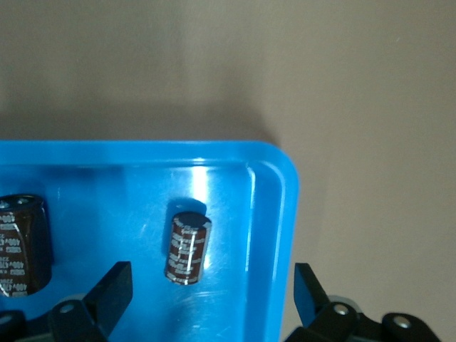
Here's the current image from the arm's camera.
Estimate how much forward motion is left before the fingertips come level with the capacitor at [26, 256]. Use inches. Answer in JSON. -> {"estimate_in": 0.3}
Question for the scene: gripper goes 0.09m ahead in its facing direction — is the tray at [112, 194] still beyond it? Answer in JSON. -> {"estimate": false}
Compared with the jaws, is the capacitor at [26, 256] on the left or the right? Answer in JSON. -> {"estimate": "left"}
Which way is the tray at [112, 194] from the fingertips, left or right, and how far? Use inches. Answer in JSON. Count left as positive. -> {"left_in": 2.9}
